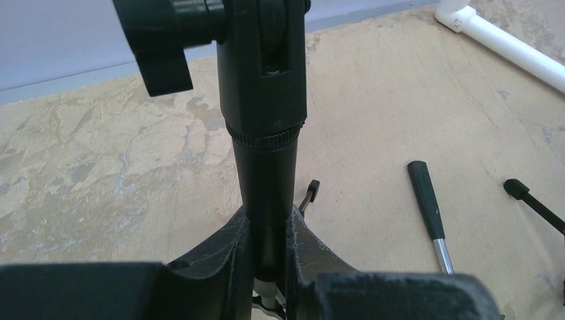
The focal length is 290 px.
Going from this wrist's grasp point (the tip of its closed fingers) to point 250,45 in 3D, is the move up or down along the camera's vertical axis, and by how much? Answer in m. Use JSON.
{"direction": "up", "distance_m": 0.049}

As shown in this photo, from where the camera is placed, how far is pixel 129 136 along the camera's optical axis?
0.27 metres

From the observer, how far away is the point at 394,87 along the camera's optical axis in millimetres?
352

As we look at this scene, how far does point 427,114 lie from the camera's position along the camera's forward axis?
0.34 metres

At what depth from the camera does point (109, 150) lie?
0.26m

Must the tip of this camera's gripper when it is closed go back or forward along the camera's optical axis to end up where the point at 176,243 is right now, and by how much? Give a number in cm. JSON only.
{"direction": "forward", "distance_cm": 8.9}

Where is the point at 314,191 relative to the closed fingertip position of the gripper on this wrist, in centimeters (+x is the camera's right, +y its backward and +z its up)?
(3.4, -12.6, -0.3)

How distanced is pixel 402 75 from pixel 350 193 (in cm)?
18.5

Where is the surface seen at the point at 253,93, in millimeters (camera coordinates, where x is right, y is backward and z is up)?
(-8, -68, 16)

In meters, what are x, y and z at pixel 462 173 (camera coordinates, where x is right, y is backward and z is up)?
(0.192, -0.311, -0.012)

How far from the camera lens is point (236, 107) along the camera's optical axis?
0.07 meters

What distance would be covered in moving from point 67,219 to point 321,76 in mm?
289

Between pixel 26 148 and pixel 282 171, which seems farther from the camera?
pixel 26 148

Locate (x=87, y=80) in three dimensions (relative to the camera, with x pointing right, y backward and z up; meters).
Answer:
(-0.207, -0.295, 0.085)

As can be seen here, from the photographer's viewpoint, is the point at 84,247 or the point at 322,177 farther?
the point at 322,177

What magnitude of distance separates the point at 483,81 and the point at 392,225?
260 millimetres

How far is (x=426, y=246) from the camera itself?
268mm

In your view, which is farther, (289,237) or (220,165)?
(220,165)

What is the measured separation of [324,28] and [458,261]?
0.32 meters

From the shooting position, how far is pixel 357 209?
0.901ft

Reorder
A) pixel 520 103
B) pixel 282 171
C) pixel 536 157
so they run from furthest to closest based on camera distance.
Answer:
pixel 520 103 → pixel 536 157 → pixel 282 171

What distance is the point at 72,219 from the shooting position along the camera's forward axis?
234 millimetres

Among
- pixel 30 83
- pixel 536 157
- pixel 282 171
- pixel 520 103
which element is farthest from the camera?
pixel 520 103

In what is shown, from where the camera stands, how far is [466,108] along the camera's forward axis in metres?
0.35

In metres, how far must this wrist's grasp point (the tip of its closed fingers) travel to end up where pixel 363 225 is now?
0.15

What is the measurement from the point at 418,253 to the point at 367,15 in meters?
0.33

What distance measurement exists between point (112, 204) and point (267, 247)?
195 mm
